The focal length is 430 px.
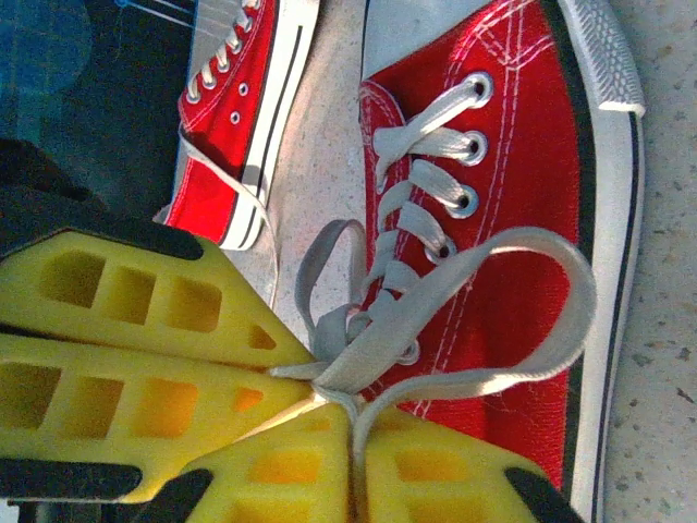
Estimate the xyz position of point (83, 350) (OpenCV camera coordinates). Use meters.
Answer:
(-0.049, 0.015, 0.077)

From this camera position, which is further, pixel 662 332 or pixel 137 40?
pixel 137 40

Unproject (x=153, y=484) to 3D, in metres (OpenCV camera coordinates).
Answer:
(-0.035, 0.039, 0.076)

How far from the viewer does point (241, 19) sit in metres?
0.28

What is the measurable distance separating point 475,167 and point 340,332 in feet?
0.20

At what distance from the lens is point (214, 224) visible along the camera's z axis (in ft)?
1.04

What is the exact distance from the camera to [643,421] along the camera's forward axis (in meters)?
0.11

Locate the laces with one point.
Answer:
[436, 109]

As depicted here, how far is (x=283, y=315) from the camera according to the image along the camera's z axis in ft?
0.95

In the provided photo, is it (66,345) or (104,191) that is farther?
(104,191)

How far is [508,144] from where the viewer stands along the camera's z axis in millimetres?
113

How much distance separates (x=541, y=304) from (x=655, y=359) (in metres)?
0.04

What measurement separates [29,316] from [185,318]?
0.088 feet

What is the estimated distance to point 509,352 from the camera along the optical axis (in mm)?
107

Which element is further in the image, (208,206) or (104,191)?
(104,191)

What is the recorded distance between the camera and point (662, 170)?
11.2 centimetres

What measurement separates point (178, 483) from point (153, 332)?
32 mm

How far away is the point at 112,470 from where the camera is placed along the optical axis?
74mm
